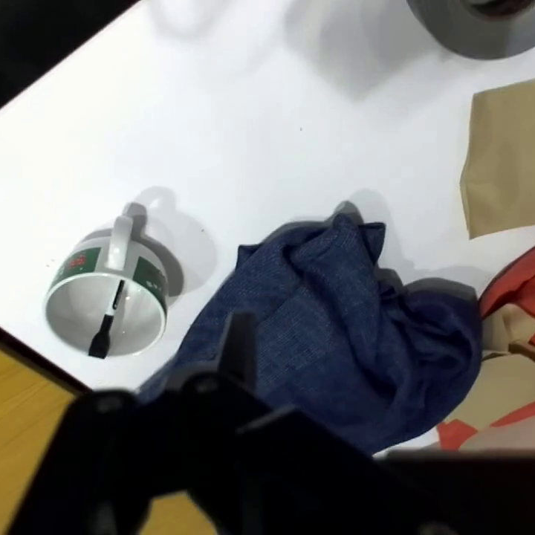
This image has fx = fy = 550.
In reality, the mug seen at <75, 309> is 0.127 m wide.
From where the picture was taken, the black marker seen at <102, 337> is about 0.605 m away.
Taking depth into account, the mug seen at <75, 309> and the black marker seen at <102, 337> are 0.043 m apart.
